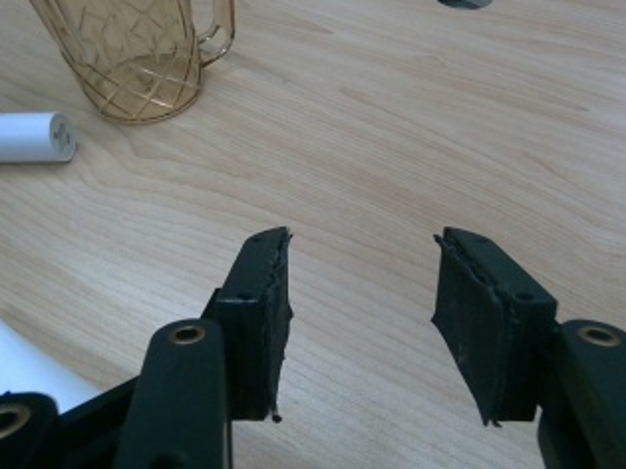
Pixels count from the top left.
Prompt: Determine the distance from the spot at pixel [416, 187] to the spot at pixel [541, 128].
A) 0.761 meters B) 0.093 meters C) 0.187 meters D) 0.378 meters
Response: B)

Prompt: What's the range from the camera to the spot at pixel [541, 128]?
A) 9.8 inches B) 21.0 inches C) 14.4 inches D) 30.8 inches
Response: A)

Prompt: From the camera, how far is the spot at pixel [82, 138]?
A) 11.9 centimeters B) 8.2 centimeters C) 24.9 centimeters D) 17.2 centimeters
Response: C)

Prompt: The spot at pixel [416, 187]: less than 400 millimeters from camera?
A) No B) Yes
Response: B)

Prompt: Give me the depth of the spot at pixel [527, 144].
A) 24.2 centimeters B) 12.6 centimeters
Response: A)

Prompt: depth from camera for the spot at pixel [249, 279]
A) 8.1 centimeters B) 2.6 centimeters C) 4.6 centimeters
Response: A)

